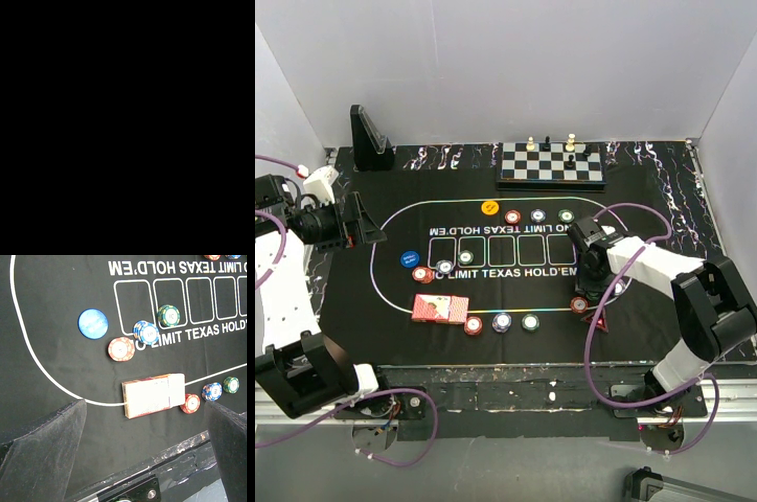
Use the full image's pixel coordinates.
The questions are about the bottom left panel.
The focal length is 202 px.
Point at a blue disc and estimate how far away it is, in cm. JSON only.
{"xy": [93, 323], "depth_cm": 33.2}
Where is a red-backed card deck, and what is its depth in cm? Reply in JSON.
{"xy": [152, 395], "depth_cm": 38.4}
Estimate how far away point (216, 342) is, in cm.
47.3
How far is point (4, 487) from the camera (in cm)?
6.6
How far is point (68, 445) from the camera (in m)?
0.115
